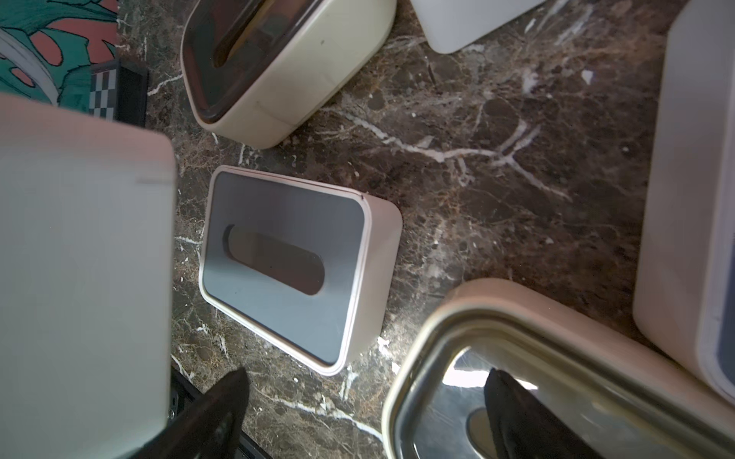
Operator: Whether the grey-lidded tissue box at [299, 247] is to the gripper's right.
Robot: No
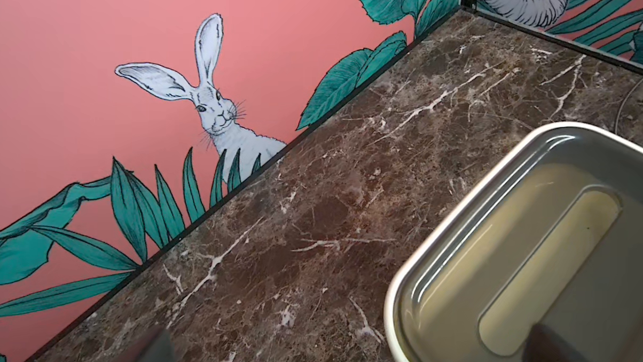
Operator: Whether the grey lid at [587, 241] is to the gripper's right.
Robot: Yes
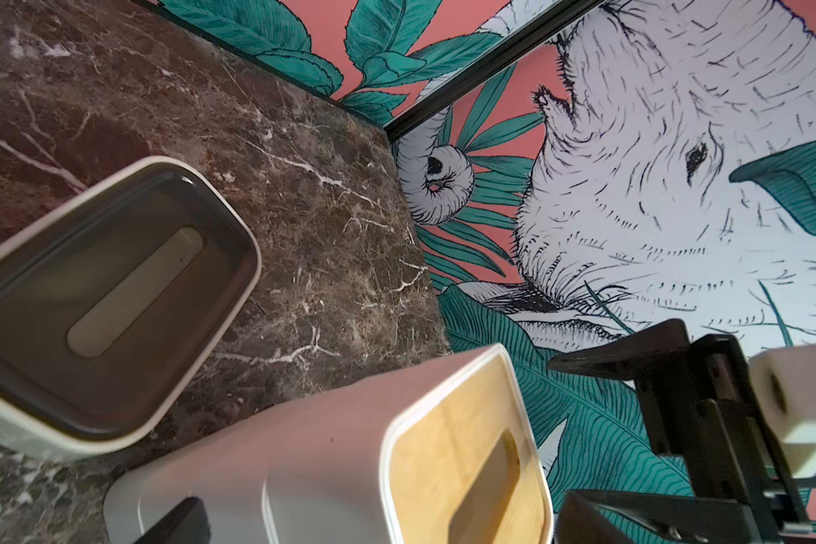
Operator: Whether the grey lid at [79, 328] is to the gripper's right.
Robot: No
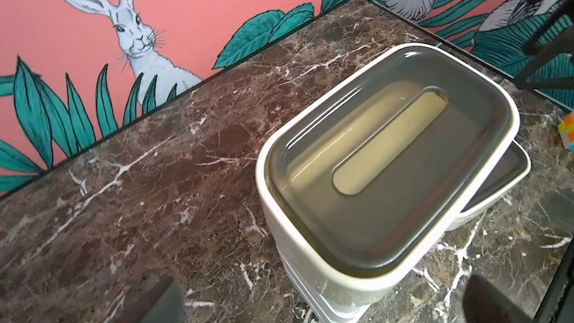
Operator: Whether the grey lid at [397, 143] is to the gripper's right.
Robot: Yes
